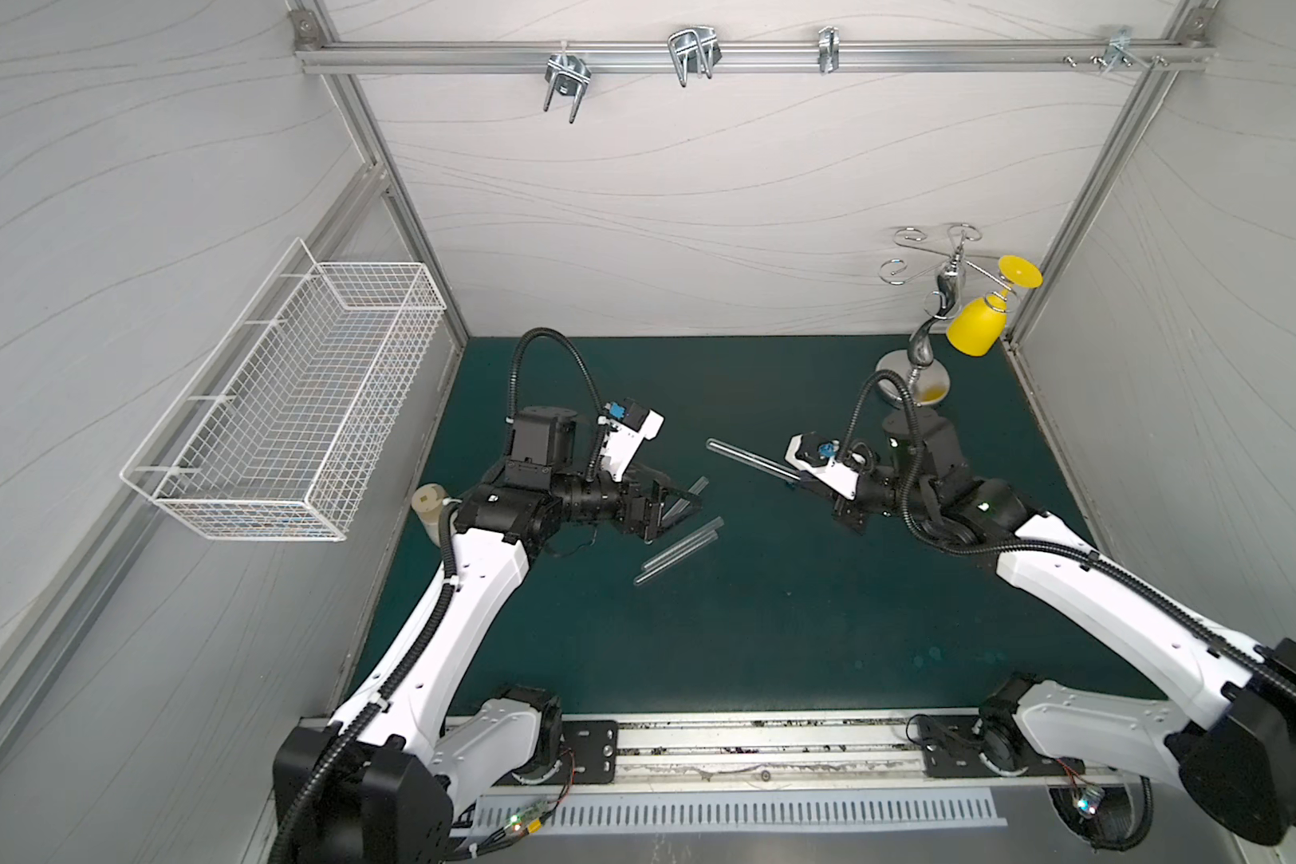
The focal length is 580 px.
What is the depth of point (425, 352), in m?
0.769
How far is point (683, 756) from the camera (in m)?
0.759
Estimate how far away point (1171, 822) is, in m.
0.701
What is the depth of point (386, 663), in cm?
43.1
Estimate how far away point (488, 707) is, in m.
0.621
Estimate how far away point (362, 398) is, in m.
0.624
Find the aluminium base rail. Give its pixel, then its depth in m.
(657, 754), 0.759 m
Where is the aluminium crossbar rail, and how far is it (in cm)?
(1038, 55), 81.9 cm
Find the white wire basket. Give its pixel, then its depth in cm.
(305, 393), 72.7 cm
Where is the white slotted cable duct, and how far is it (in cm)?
(558, 813), 70.7 cm
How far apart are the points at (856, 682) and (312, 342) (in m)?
0.866
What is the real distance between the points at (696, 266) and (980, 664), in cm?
80.9
